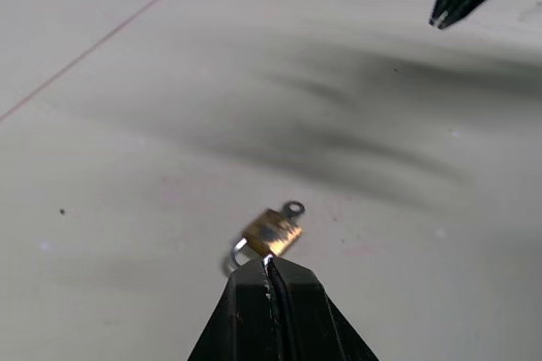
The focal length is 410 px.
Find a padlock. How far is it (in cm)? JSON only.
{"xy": [271, 232], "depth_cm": 20.7}
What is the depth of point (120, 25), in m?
0.368
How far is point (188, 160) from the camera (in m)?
0.250
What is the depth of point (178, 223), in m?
0.220
